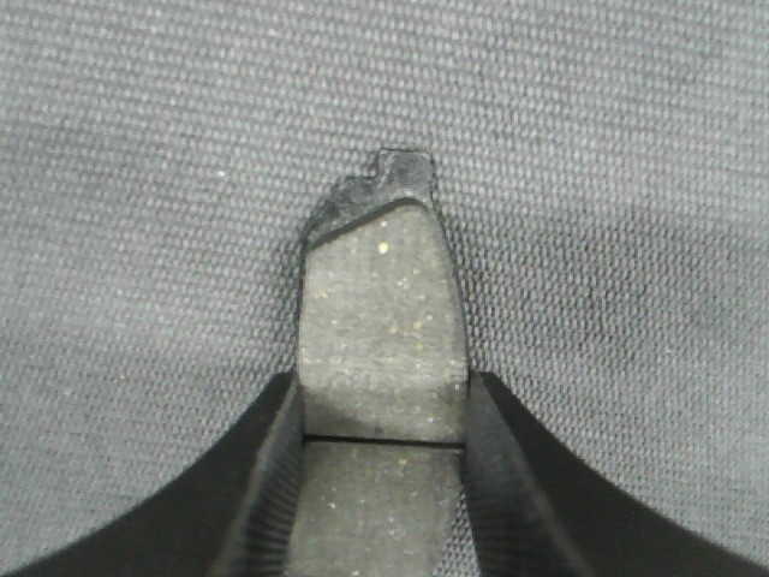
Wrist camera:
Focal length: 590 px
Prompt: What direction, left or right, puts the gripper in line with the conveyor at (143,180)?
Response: I'm going with left.

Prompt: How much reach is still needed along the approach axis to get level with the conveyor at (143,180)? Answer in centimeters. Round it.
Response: 2 centimeters forward.

